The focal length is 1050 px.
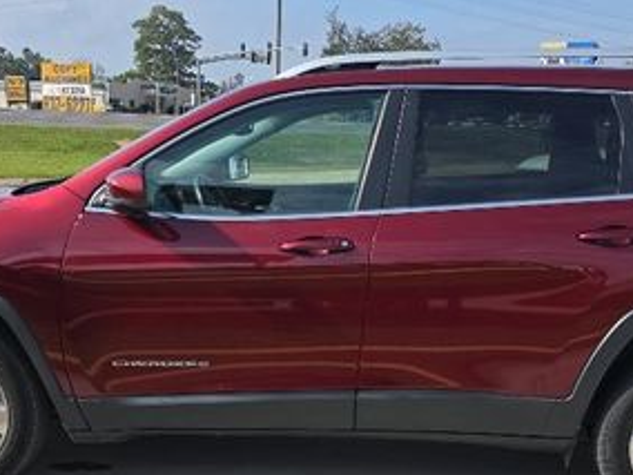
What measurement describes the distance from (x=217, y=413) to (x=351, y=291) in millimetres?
732

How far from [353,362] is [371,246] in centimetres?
45

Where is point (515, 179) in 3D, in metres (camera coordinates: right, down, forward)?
(0.76, -0.22, 4.03)

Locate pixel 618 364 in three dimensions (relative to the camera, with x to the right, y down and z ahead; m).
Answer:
(1.18, 0.49, 4.02)

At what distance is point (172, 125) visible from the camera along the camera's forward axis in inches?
166

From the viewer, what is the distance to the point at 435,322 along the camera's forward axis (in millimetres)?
3938

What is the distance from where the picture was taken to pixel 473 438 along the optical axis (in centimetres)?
408

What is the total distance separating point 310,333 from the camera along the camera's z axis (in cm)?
400

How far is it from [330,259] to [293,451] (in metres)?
1.37

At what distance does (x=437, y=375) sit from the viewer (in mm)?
3991

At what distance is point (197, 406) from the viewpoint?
4.10 metres

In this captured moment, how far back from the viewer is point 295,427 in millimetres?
4117

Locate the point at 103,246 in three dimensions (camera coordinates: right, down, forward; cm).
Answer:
(-81, 4, 404)

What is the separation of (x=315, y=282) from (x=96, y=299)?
33.4 inches

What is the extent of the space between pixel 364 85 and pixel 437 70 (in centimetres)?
30

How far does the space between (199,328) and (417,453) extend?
57.4 inches

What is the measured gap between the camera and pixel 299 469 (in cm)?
468

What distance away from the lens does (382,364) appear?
13.1ft
